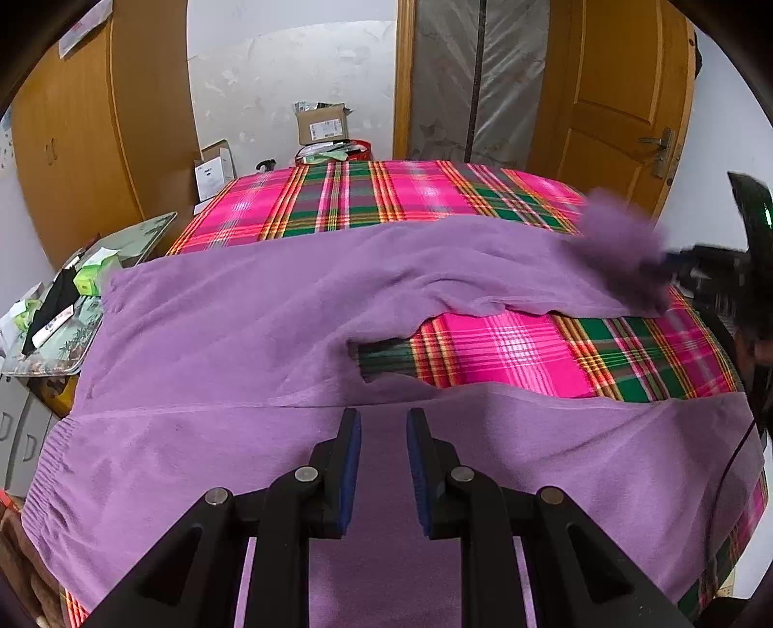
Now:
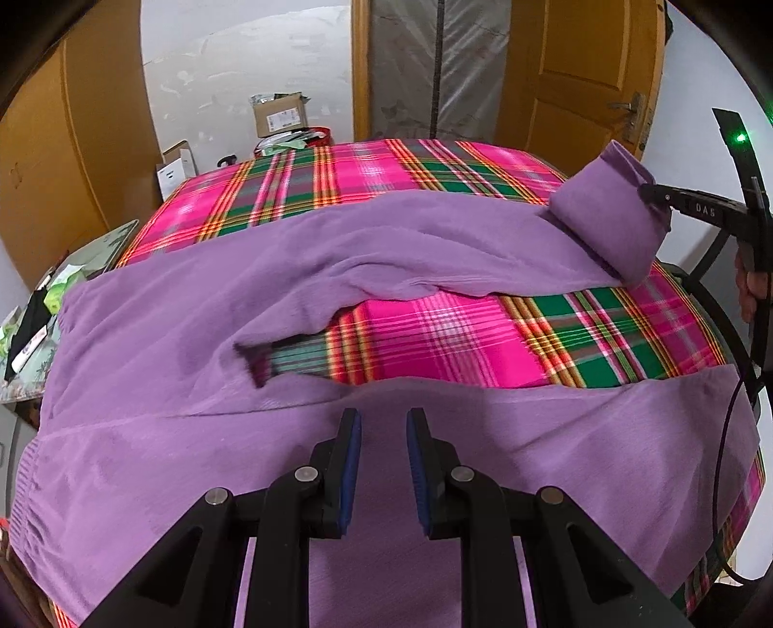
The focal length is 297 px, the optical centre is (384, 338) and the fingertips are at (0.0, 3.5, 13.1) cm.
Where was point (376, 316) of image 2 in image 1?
[454, 329]
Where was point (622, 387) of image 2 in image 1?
[651, 403]
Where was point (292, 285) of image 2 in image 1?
[377, 291]
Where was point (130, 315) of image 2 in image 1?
[193, 302]
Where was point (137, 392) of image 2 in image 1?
[213, 380]
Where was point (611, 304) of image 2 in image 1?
[642, 332]
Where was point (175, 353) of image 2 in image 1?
[263, 344]
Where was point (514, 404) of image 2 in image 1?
[570, 411]
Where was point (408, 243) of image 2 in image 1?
[479, 263]
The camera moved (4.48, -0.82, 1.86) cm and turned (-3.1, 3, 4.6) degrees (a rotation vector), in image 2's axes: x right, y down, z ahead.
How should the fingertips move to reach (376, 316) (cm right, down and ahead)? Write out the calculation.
In image 1: (454, 329)
Lens distortion: small
Without the rotation = (454, 329) rotated by (3.1, -3, -4.6) degrees = (436, 308)
Disparity in x = 436 - 376 = 60 px
Pixels from centre = 436 - 384 = 52 px
Depth = (focal length × move right - pixels from centre × move ahead) / disparity = (297 × 4.48 - 52 × 1.86) / 60 = (1330.56 - 96.72) / 60 = 1233.84 / 60 = 20.6 cm
Right of the camera = (x - centre x) × depth / focal length = (376 - 384) × 20.6 / 297 = -0.6 cm
Down from the camera = (y - centre y) × depth / focal length = (316 - 338) × 20.6 / 297 = -1.5 cm
Offset = (right, down, depth) - fingertips = (-0.6, -1.5, 20.6) - (0.0, 3.5, 13.1) = (-0.6, -5.0, 7.5) cm
Between the fingers? no
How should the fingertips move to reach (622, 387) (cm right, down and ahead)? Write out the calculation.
In image 1: (651, 403)
Lens distortion: too large to triangulate
Depth by eye ≈ 15.6 cm
Right of the camera ≈ 16.6 cm
Down from the camera ≈ 3.4 cm
Offset = (right, down, depth) - fingertips = (16.6, 3.4, 15.6) - (0.0, 3.5, 13.1) = (16.6, -0.1, 2.5) cm
Between the fingers? no
